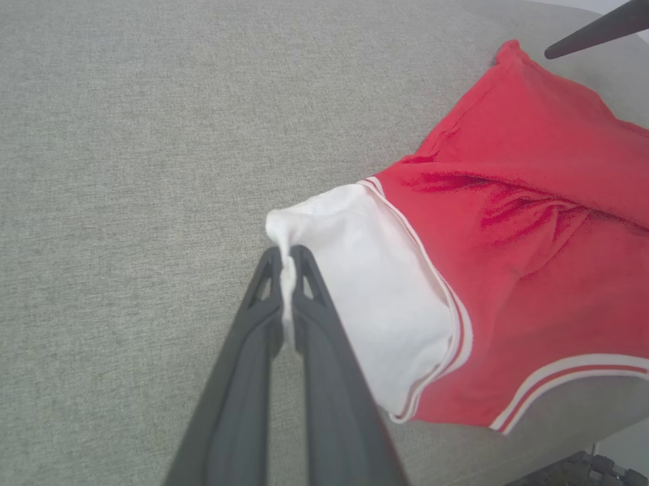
(1) whether the surface at (474, 225) is farther from the viewer than the surface at (500, 419)
Solution: Yes.
(2) How far is the surface at (49, 408) to the surface at (622, 355), in centimetres?
Solution: 35.3 cm.
(3) How far apart, point to point, are the surface at (632, 275) and the surface at (583, 467), in centimetres?
Solution: 32.7 cm.
(4) What distance separates the surface at (622, 355) from the camera, in centimetres?
Solution: 23.7 cm.
(5) I'm trying to figure out how much farther back the surface at (583, 467) is than the surface at (49, 408). Any idea, in centimetres?
Solution: 28.1 cm.
(6) Which has more distance from the camera: the surface at (632, 275) or the surface at (555, 407)?
Solution: The surface at (632, 275).
(7) dist the surface at (500, 419) to the surface at (474, 225), in centimetres?
Solution: 12.2 cm.
